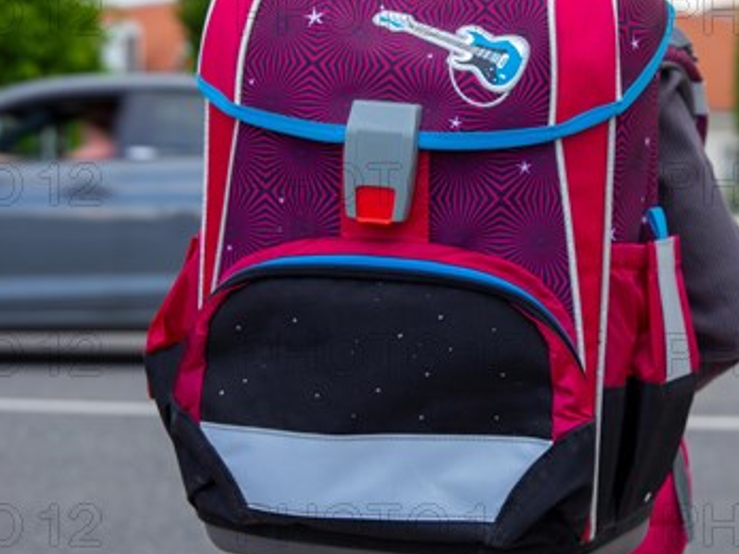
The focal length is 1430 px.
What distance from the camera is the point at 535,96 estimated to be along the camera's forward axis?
1250mm

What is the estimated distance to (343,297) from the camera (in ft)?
4.22

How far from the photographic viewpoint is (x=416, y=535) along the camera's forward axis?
1.30m

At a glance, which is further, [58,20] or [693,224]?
[58,20]

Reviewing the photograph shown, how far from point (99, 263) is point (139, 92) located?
3.24 feet

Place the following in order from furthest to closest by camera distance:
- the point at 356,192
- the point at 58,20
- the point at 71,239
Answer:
the point at 58,20 → the point at 71,239 → the point at 356,192

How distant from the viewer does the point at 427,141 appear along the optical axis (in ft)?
4.11

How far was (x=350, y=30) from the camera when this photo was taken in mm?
1307

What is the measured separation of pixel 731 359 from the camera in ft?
4.64

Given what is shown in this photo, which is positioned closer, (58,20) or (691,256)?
(691,256)

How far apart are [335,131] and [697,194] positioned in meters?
0.36

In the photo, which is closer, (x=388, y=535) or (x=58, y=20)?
(x=388, y=535)

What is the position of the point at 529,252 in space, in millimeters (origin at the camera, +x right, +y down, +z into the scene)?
(142, -22, 1263)

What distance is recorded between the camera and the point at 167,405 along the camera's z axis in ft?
4.70

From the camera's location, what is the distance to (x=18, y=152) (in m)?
8.35

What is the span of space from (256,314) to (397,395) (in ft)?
0.50

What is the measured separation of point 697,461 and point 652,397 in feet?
14.3

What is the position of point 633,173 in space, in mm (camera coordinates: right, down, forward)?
(237, -93, 1270)

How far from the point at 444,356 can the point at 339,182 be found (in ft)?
0.60

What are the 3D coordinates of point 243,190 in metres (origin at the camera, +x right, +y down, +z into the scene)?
(-0.12, -0.08, 1.32)

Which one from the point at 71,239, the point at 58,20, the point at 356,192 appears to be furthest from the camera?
the point at 58,20

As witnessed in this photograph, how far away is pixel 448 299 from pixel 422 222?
2.9 inches

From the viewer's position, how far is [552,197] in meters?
1.25
